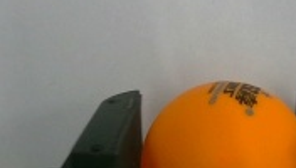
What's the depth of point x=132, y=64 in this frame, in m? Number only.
0.117
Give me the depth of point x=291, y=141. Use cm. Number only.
7.7
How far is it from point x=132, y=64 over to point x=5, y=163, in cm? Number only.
4.9
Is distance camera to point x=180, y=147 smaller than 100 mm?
yes
